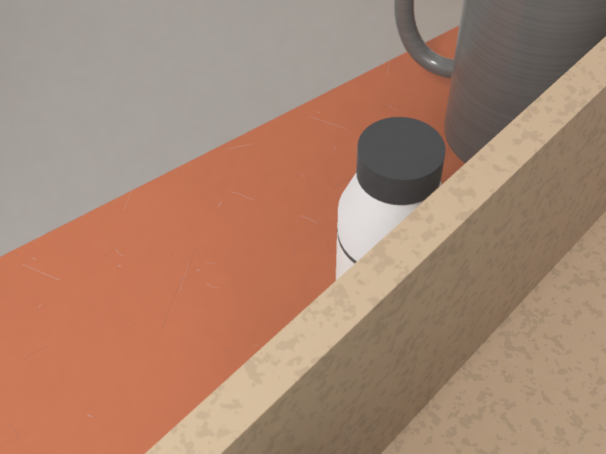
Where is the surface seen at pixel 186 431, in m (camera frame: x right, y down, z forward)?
(-0.029, 0.052, 0.220)

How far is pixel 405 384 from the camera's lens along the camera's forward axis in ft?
1.02

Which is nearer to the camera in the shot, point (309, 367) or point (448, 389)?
point (309, 367)

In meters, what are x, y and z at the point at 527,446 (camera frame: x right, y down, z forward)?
(0.088, 0.086, 0.341)

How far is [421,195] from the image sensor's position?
29.6cm

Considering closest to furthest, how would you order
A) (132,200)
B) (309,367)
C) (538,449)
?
(309,367)
(538,449)
(132,200)

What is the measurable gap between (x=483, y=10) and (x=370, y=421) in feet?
0.60

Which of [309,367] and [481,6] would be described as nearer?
[309,367]

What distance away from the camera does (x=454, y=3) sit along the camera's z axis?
1617 mm

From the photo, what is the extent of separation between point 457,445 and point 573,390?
0.182 ft

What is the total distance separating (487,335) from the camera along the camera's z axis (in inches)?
14.50

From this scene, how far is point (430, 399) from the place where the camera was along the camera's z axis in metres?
0.35

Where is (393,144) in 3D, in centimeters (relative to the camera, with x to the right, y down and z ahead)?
(3.1, -2.8, 29.8)

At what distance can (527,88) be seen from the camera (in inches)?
15.17

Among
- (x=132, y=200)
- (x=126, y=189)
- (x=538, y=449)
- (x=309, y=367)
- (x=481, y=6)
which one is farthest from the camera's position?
(x=126, y=189)

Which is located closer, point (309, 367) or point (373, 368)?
point (309, 367)

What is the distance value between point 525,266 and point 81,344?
7.49 inches

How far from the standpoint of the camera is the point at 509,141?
28.2cm

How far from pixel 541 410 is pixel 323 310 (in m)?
0.15

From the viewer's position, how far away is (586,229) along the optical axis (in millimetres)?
405

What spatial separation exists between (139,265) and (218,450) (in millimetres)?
197

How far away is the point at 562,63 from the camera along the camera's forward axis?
1.221 ft

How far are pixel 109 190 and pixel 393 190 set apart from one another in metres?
1.09
